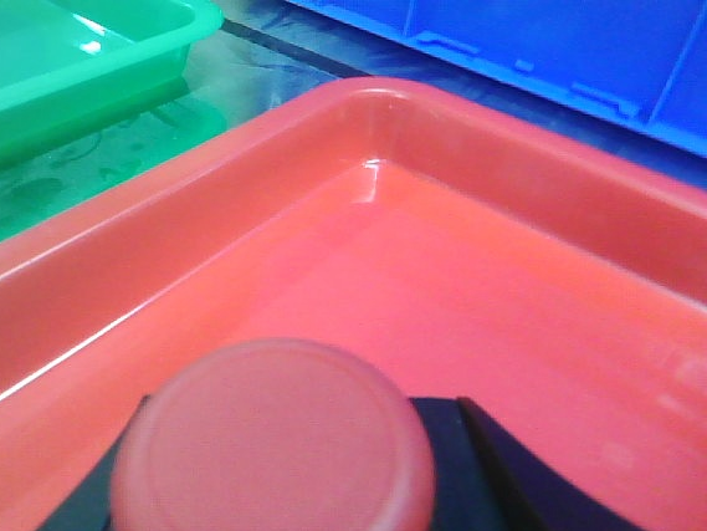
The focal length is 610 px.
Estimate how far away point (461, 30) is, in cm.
33.5
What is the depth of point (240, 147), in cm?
22.0
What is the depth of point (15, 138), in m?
0.252
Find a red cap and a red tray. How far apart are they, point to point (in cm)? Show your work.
Red cap: at (273, 466), depth ≈ 6.8 cm
Red tray: at (471, 285), depth ≈ 21.7 cm
Offset across the image ≈ 6.4 cm
Depth offset = 21.7 - 6.8 = 14.9 cm
Straight-line distance = √(offset across the image² + depth offset²) = √(6.4² + 14.9²) = 16.2 cm
